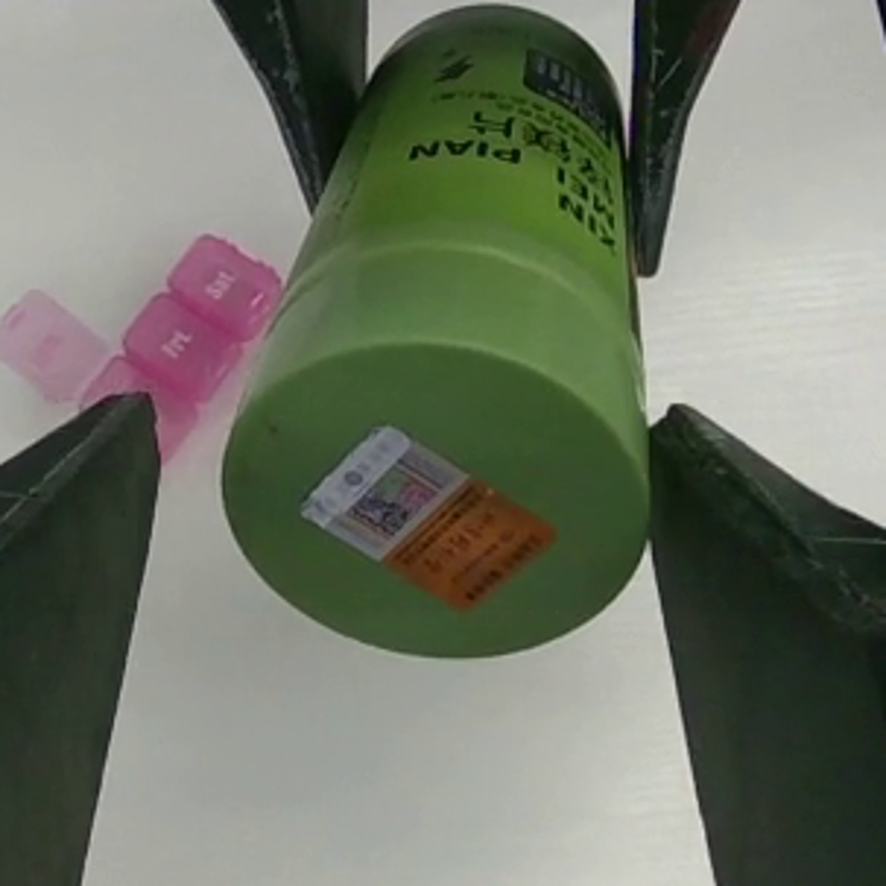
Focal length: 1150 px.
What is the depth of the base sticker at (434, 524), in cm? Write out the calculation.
Physical size ≈ 2.4 cm
Edges: (340, 466), (512, 572)
Apparent size = √((512 - 340)² + (572 - 466)²) = 202 px
Depth = focal length · physical size / apparent size = 1150 · 2.4 / 202 = 13.7 cm
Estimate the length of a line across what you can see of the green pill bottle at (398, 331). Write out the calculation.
Physical size ≈ 4.4 cm
Edges: (270, 331), (635, 331)
Apparent size = 635 - 270 = 365 px
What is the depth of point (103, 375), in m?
0.429
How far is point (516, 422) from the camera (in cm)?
12.2
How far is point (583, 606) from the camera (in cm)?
13.6
